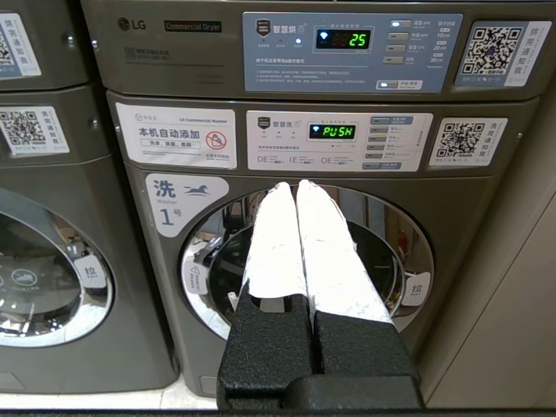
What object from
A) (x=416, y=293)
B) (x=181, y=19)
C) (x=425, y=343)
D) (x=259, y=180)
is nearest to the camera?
(x=181, y=19)

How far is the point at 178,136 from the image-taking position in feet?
1.926

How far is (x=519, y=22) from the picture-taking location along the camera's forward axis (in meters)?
0.487

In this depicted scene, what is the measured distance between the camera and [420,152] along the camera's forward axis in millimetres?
602

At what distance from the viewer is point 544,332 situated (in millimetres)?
886

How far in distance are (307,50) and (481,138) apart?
1.023 feet

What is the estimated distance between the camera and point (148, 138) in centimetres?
59.1

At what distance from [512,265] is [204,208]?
625mm

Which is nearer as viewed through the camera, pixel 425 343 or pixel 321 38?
pixel 321 38

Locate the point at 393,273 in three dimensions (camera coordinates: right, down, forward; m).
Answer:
(0.237, 0.133, 0.782)

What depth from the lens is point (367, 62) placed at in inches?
19.95

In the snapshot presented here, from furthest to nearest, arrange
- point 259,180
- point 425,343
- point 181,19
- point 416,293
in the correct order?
point 425,343, point 416,293, point 259,180, point 181,19

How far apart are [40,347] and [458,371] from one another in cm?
111.0

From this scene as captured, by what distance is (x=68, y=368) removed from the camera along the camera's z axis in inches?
41.11

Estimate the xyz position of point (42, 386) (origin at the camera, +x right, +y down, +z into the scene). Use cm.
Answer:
(-71.5, 54.2, 110.7)

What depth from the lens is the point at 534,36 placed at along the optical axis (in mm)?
500

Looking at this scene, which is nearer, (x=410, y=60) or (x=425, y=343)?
(x=410, y=60)

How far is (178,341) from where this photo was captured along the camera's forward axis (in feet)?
3.232

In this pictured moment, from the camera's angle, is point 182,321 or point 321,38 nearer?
point 321,38

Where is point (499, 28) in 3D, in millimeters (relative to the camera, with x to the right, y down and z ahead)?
(284, -231, 490)

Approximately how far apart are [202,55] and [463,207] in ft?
1.688

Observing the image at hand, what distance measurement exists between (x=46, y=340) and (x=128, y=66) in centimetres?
78.9

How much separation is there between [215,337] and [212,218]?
1.287 ft
